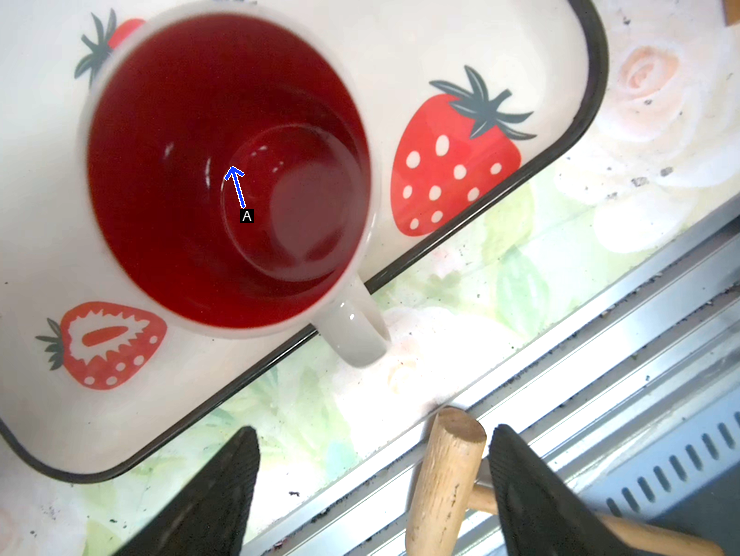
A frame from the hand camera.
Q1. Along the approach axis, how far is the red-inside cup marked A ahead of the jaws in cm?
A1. around 9.7 centimetres

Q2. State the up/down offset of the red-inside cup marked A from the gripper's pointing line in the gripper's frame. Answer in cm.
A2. up by 6.0 centimetres

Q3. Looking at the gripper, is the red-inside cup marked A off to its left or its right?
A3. left

